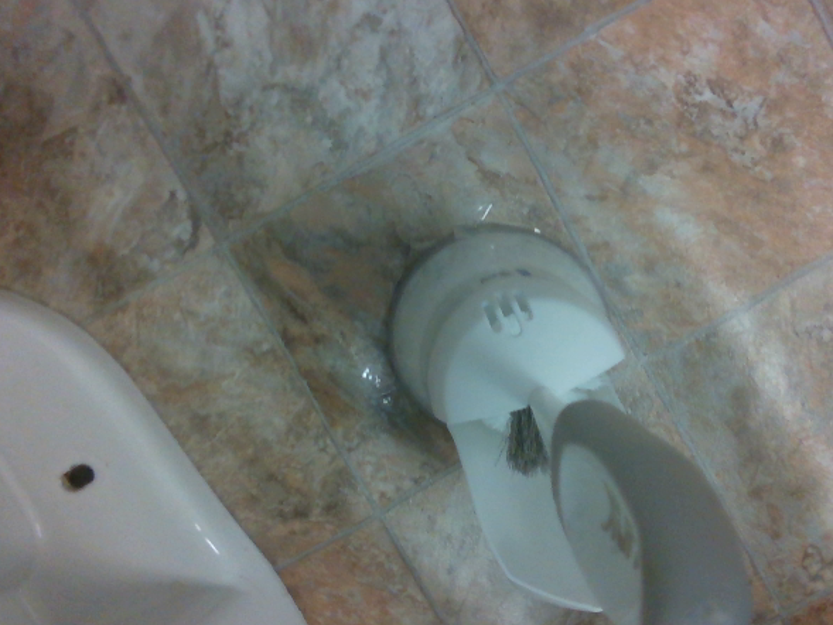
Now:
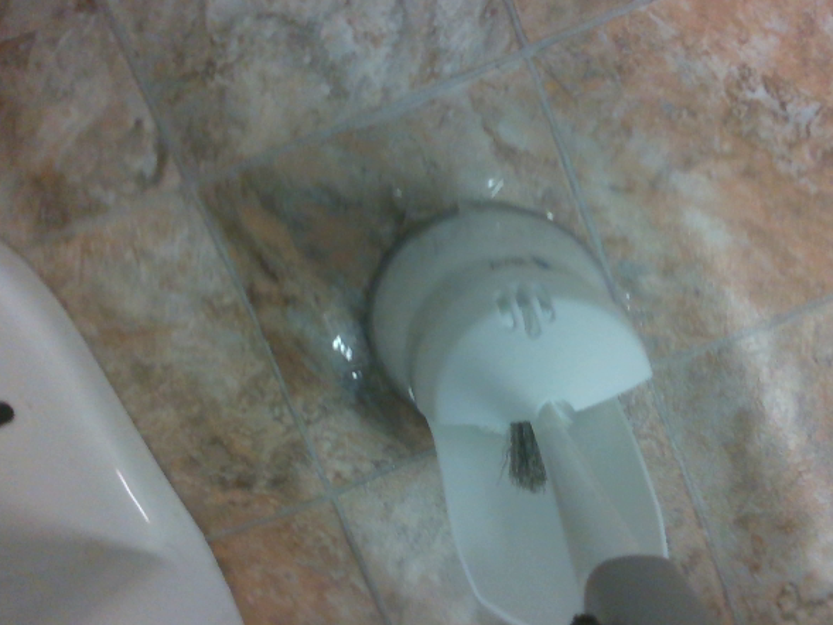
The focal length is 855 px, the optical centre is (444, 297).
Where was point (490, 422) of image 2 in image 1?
[492, 414]
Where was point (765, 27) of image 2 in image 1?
[704, 37]
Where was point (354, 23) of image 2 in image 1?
[345, 83]
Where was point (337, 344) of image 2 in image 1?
[366, 374]
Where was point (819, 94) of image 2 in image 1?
[761, 88]
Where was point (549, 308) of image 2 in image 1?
[527, 309]
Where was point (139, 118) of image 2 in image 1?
[172, 189]
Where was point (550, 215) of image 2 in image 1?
[537, 230]
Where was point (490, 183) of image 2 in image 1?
[480, 207]
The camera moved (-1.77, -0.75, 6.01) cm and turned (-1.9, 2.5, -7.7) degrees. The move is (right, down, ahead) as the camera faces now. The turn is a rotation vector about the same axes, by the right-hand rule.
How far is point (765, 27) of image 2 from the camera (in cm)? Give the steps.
Match in image 1: (704, 37)
Lens distortion: small
Without the rotation = (704, 37) rotated by (1.9, -2.5, 7.7) degrees = (700, 44)
Shift in x = 700 - 765 = -65 px
Pixels from centre = 700 - 444 = 256 px
Depth = (focal length * move right - pixels from centre * move ahead) / shift = (855 * (-1.77) - 256 * 6.01) / (-65) = (-1513.35 - 1538.56) / (-65) = -3051.91 / (-65) = 47.0 cm
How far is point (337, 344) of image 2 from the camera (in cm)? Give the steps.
Match in image 1: (366, 374)
Lens distortion: small
Without the rotation = (366, 374) rotated by (1.9, -2.5, 7.7) degrees = (321, 332)
Shift in x = 321 - 337 = -16 px
Pixels from centre = 321 - 444 = -123 px
Depth = (focal length * move right - pixels from centre * move ahead) / shift = (855 * (-1.77) - (-123) * 6.01) / (-16) = (-1513.35 - (-739.23)) / (-16) = -774.12 / (-16) = 48.4 cm
